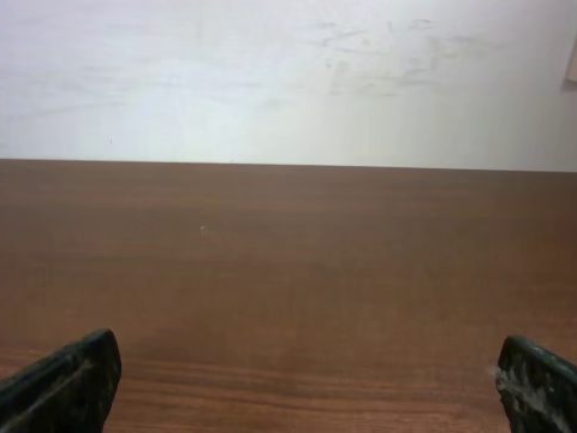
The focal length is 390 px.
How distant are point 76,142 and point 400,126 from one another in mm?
518

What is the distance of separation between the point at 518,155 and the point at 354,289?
1.314 ft

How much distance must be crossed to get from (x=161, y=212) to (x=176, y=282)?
149 millimetres

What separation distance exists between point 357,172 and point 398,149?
0.073m

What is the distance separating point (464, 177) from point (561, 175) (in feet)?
0.521

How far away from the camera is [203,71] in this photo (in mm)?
573

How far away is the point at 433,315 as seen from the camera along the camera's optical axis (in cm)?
33.6

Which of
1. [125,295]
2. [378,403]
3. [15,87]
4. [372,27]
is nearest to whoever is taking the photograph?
[378,403]

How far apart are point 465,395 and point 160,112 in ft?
1.802

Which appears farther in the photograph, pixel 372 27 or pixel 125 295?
pixel 372 27

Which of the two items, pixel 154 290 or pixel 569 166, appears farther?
pixel 569 166

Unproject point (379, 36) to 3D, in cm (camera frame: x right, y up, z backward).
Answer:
(12.4, 24.6, -52.5)

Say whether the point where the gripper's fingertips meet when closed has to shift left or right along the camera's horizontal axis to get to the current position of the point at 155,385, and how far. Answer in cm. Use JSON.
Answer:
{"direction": "left", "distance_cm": 10.1}

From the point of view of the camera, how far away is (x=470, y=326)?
1.060 feet

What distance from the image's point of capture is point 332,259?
41.3 cm

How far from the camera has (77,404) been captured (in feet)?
0.266

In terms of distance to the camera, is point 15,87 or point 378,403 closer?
point 378,403

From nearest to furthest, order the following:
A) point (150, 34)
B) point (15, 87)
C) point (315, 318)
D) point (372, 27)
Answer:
point (315, 318), point (372, 27), point (150, 34), point (15, 87)

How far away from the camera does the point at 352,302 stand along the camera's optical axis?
355 mm

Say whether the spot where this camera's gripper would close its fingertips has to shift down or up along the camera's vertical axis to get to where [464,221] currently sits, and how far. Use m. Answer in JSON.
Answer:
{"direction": "up", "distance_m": 0.028}

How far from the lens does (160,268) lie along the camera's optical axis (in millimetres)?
407

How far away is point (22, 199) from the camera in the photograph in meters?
0.550

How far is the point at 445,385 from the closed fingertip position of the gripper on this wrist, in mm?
229

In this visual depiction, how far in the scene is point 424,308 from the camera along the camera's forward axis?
343 mm

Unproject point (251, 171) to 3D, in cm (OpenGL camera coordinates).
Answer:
(-5.6, 7.0, -61.2)

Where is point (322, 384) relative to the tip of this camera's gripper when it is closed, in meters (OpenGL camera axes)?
(0.019, -0.087, -0.187)

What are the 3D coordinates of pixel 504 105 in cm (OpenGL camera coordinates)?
(31.6, 16.3, -55.0)
